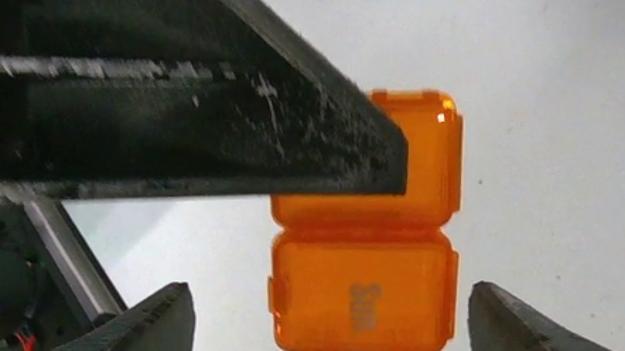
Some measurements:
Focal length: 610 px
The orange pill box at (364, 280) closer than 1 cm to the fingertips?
no
